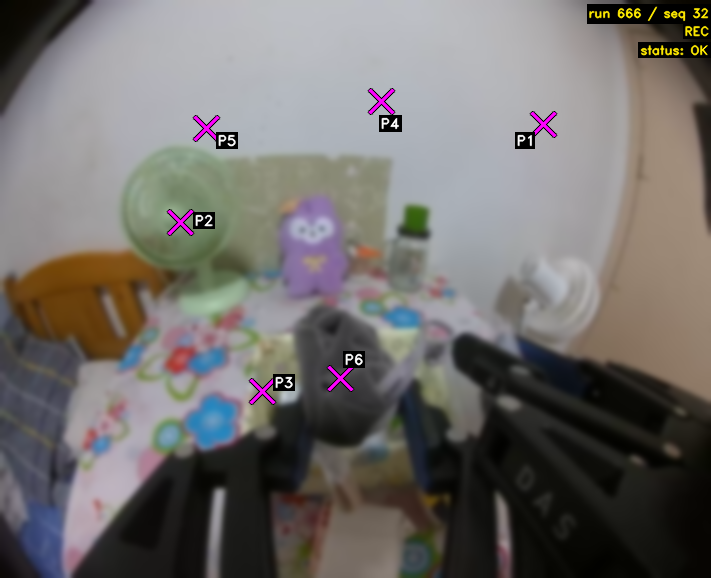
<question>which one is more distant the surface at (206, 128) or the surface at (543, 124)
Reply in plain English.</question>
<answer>The surface at (543, 124).</answer>
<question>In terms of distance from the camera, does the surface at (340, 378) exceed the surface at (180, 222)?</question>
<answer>no</answer>
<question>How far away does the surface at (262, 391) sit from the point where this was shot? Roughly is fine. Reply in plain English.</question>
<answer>The surface at (262, 391) sits about 25cm away.</answer>
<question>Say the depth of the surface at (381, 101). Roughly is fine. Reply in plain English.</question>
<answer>Roughly 49cm.</answer>
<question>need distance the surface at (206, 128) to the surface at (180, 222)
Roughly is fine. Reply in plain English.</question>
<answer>Around 29cm.</answer>
